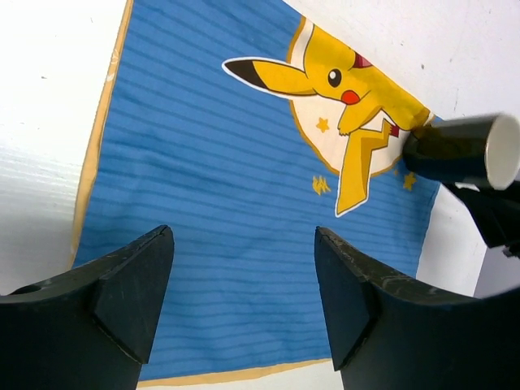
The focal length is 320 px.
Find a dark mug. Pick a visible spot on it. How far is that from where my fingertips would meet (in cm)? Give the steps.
Where the fingertips would meet: at (242, 234), depth ≈ 14.9 cm
Dark mug: at (470, 150), depth ≈ 35.7 cm
Ahead = object depth - fingertip depth = 35.7 - 14.9 = 20.8 cm
Right of the fingertips ≈ 25.0 cm
Down from the fingertips ≈ -7.0 cm
Distance = √(ahead² + right² + down²) = √(20.8² + 25.0² + (-7.0)²) = 33.3 cm
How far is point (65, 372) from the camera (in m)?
0.071
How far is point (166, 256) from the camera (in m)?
0.139
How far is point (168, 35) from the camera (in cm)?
24.4
